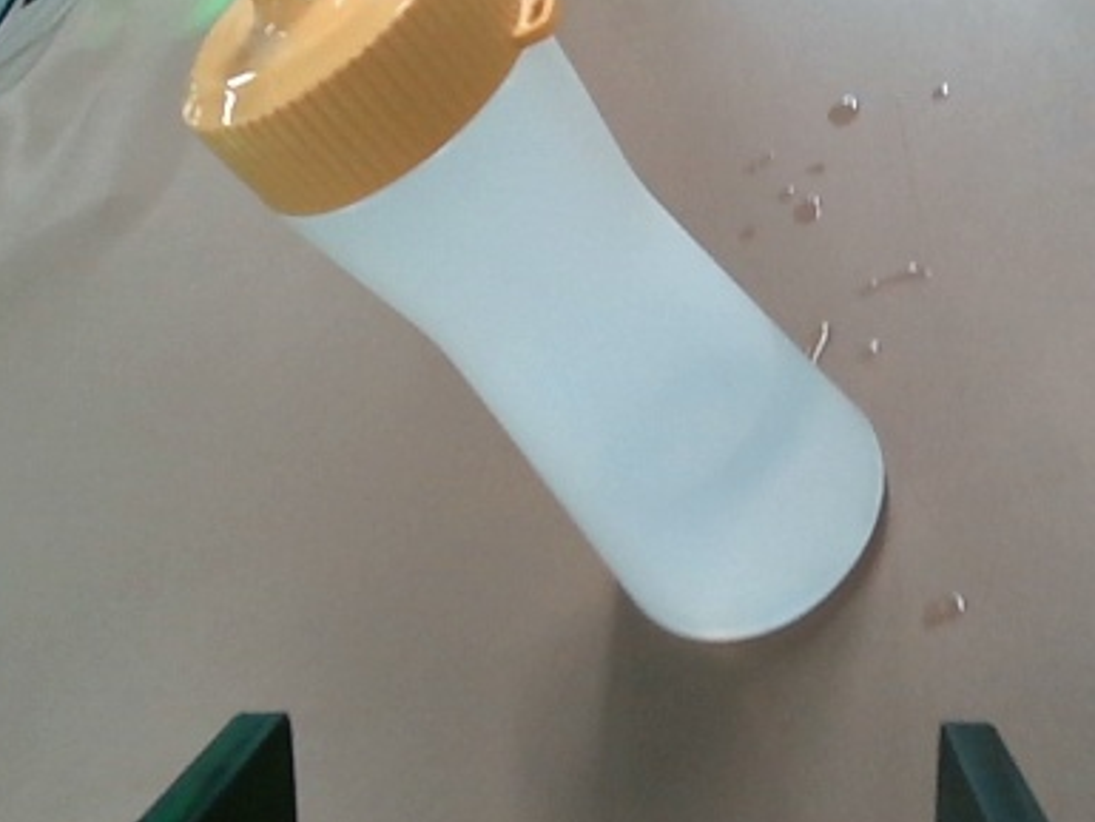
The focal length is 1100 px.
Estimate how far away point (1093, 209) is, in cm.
28.0
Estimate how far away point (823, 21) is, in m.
0.389
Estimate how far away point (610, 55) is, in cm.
44.5
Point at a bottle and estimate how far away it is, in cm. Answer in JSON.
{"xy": [385, 86], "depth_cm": 14.9}
